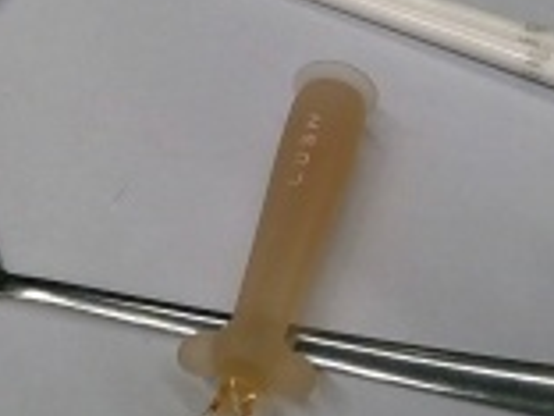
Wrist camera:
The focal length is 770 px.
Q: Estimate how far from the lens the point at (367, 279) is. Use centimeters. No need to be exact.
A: 17 centimeters from the camera.
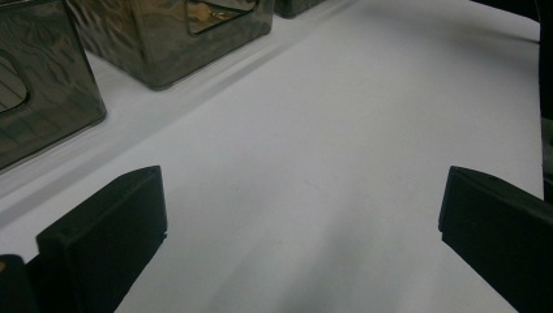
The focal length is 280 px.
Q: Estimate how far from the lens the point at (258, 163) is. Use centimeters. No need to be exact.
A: 18 centimeters from the camera.
